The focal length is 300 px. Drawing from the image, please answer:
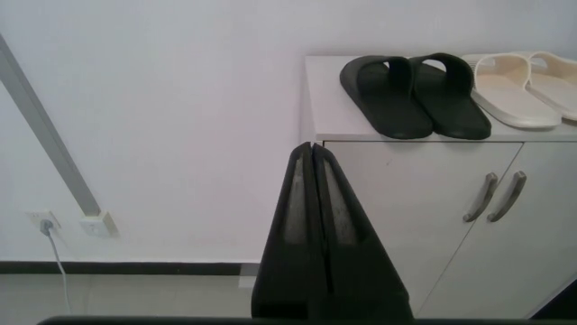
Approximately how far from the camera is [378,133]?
31.3cm

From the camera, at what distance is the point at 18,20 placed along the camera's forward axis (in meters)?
0.480

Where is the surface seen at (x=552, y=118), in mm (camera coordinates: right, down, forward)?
(309, -54, 333)

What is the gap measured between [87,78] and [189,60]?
0.200 metres

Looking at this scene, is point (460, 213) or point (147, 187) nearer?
point (460, 213)

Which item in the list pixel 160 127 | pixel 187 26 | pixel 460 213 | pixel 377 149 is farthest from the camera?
pixel 160 127

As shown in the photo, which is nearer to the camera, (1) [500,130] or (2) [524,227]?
(1) [500,130]

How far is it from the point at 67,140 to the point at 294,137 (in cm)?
48.6

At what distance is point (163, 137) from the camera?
62.1 cm

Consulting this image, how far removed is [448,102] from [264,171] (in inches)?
16.68

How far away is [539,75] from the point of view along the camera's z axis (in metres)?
0.440

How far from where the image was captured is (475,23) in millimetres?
510

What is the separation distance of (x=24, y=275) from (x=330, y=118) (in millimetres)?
1109

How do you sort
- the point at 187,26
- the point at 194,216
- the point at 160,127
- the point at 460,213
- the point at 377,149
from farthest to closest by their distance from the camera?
the point at 194,216
the point at 160,127
the point at 187,26
the point at 460,213
the point at 377,149

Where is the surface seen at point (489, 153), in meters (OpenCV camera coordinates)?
(0.240, -0.015, 0.339)

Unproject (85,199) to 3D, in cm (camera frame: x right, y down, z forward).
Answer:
(-49.3, 8.4, 71.3)

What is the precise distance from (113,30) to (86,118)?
7.92 inches

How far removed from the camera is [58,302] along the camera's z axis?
2.803 ft

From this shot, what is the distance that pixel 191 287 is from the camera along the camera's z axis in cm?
89.8

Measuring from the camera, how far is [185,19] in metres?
0.487

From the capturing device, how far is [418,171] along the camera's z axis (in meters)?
0.350

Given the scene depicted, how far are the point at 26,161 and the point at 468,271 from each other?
0.933m
